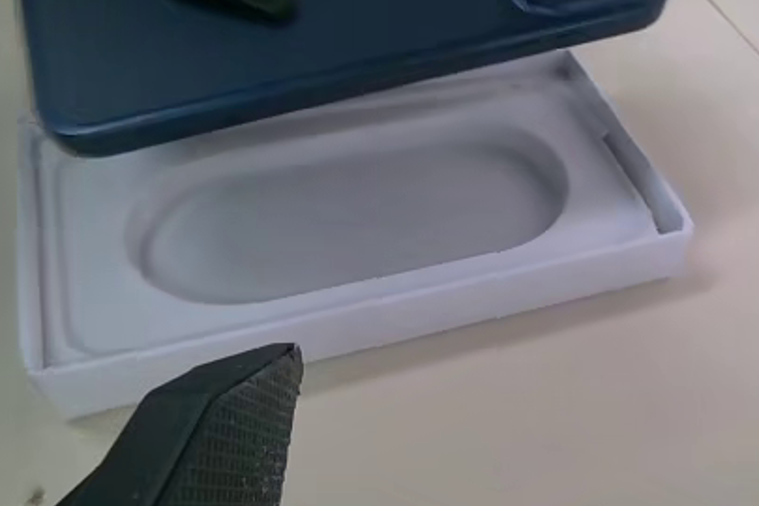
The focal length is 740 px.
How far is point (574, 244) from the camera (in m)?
0.22
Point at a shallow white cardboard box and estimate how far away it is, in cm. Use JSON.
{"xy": [469, 197], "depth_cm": 24.1}
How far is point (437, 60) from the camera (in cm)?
16.8
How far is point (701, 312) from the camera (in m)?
0.22
